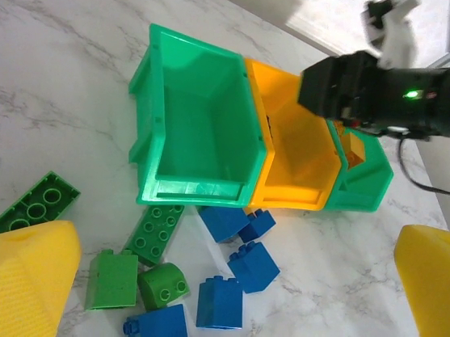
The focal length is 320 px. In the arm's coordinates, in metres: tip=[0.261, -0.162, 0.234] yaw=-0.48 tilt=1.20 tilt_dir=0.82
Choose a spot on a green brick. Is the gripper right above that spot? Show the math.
Green brick: at (111, 282)
Where the gripper would land: (83, 305)
Error right in the picture ≈ 0.013 m
Error up in the picture ≈ 0.016 m
Picture right, in the arm's axes = (cos(yaw), sin(yaw)) = (cos(-0.48), sin(-0.48)) = (0.887, -0.462)
Picture up, in the arm's axes = (-sin(yaw), cos(yaw)) = (0.462, 0.887)
Move = error right * picture right + error up * picture up = 0.013 * (0.887, -0.462) + 0.016 * (0.462, 0.887) = (0.019, 0.008) m
New position = tip + move = (0.261, -0.162) + (0.019, 0.008) = (0.280, -0.154) m
Length of the move = sqrt(0.019^2 + 0.008^2) = 0.021 m
Lined up (within 0.02 m)? 0.021 >= 0.02, so no
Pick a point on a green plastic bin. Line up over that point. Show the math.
Green plastic bin: at (198, 151)
Where the gripper would land: (83, 305)
Error right in the picture ≈ 0.087 m
Error up in the picture ≈ 0.175 m
Picture right, in the arm's axes = (cos(yaw), sin(yaw)) = (cos(-0.48), sin(-0.48)) = (0.887, -0.462)
Picture up, in the arm's axes = (-sin(yaw), cos(yaw)) = (0.462, 0.887)
Move = error right * picture right + error up * picture up = 0.087 * (0.887, -0.462) + 0.175 * (0.462, 0.887) = (0.158, 0.115) m
New position = tip + move = (0.261, -0.162) + (0.158, 0.115) = (0.419, -0.047) m
Length of the move = sqrt(0.158^2 + 0.115^2) = 0.195 m
Lined up already (within 0.02 m)? 0.195 >= 0.02, so no
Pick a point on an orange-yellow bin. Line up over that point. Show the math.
Orange-yellow bin: at (302, 163)
Where the gripper would land: (83, 305)
Error right in the picture ≈ 0.231 m
Error up in the picture ≈ 0.193 m
Picture right, in the arm's axes = (cos(yaw), sin(yaw)) = (cos(-0.48), sin(-0.48)) = (0.887, -0.462)
Picture up, in the arm's axes = (-sin(yaw), cos(yaw)) = (0.462, 0.887)
Move = error right * picture right + error up * picture up = 0.231 * (0.887, -0.462) + 0.193 * (0.462, 0.887) = (0.294, 0.064) m
New position = tip + move = (0.261, -0.162) + (0.294, 0.064) = (0.555, -0.098) m
Length of the move = sqrt(0.294^2 + 0.064^2) = 0.301 m
Lined up already (within 0.02 m)? 0.301 >= 0.02, so no
